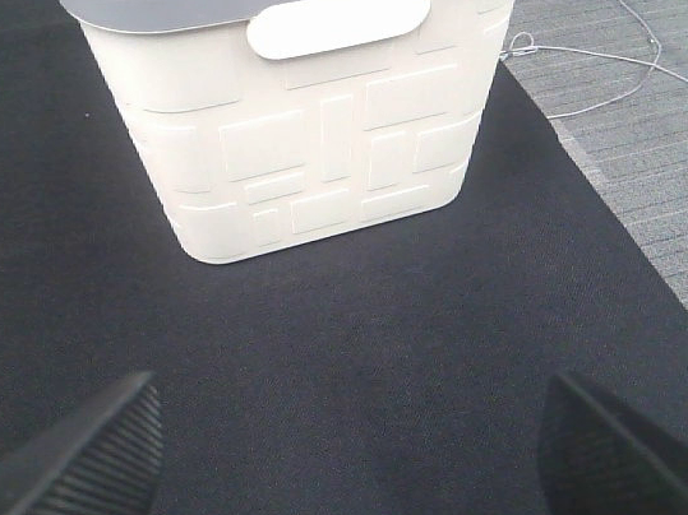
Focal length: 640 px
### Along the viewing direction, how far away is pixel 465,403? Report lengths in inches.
Approx. 14.6 inches.

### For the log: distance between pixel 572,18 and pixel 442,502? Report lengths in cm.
Approx. 189.7 centimeters.

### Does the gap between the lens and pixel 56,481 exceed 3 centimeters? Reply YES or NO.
YES.

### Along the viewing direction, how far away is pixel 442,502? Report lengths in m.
Approx. 0.337 meters.

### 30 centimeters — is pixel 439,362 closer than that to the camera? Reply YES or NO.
NO.

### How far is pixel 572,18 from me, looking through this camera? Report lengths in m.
Approx. 1.912 meters.

